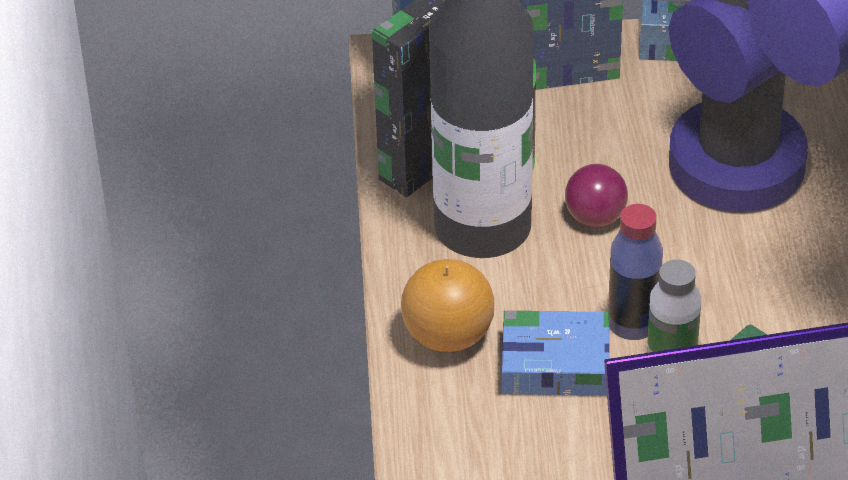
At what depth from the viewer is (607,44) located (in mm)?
2462

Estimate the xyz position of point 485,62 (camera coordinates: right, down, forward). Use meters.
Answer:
(0.051, -0.147, 2.167)

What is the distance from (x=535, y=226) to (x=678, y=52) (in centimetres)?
20.5

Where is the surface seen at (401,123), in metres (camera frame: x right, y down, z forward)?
(-0.020, -0.103, 2.325)

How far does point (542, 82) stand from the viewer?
2.481 m

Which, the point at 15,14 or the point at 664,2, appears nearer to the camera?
the point at 15,14

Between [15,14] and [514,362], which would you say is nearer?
[15,14]

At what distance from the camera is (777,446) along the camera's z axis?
203.3 cm

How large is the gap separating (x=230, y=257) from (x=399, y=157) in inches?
39.37

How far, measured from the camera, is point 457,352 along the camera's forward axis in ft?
7.397

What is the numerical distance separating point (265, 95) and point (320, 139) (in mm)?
117

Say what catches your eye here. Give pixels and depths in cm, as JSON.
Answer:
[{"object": "ball", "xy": [596, 195], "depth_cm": 231.7}, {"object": "box", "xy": [555, 352], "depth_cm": 221.3}]

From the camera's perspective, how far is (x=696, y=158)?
7.764 ft

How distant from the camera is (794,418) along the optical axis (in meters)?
2.028

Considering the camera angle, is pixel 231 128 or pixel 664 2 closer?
pixel 664 2

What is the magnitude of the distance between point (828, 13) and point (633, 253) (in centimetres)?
32.1

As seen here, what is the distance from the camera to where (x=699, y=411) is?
79.28 inches

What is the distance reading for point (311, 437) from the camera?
311.6cm
